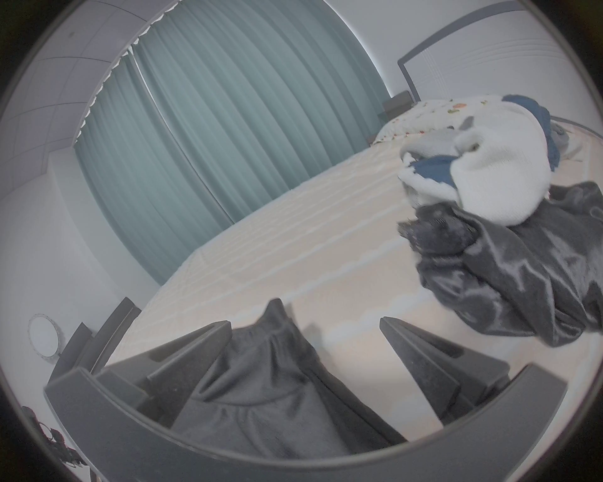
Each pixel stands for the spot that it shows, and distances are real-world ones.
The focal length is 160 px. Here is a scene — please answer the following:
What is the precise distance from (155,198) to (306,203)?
170.7 centimetres

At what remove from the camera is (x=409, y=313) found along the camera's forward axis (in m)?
0.11

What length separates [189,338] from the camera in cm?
6.1

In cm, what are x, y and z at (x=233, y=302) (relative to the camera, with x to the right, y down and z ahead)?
(-12.0, 10.8, 26.4)

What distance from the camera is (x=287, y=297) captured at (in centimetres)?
20.7

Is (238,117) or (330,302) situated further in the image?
(238,117)

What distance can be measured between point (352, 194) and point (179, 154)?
5.015ft

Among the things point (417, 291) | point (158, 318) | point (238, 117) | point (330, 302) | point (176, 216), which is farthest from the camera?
point (176, 216)

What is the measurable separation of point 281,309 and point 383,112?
157.7 centimetres

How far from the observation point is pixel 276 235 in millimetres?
426

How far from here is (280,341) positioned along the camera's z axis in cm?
12.2

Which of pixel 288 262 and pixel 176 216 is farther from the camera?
pixel 176 216

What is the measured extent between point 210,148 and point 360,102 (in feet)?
4.13

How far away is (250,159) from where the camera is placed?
117.1cm

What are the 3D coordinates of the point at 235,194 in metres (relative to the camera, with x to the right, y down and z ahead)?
(-0.561, -0.397, 1.298)

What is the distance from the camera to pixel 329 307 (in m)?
0.16

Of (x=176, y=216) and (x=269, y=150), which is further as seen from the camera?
(x=176, y=216)

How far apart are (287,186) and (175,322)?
1.18 metres

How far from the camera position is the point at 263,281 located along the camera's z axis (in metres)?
0.27

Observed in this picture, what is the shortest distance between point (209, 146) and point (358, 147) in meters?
1.21

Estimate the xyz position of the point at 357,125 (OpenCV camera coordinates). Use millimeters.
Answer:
(452, -919, 1094)

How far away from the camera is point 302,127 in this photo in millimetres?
1079

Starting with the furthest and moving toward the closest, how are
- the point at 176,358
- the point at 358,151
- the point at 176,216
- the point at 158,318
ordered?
1. the point at 176,216
2. the point at 358,151
3. the point at 158,318
4. the point at 176,358
